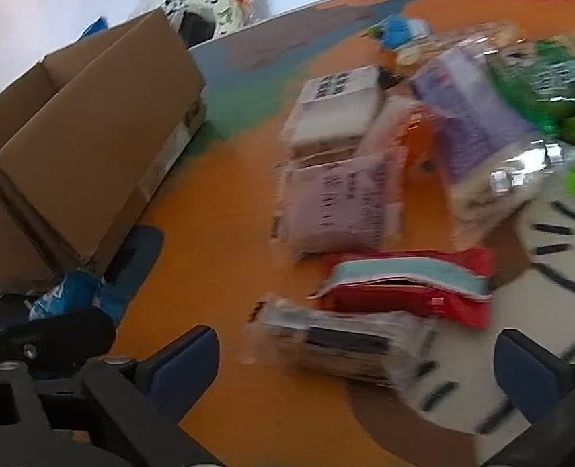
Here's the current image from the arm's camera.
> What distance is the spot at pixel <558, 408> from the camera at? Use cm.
~6.9 cm.
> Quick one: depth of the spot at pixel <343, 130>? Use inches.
~10.6 in.
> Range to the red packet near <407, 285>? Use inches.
~7.0 in.
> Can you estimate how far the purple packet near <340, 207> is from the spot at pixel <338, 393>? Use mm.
~78 mm.
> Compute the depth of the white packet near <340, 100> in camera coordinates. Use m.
~0.283 m.
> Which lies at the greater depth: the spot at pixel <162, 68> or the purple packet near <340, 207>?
The spot at pixel <162, 68>.
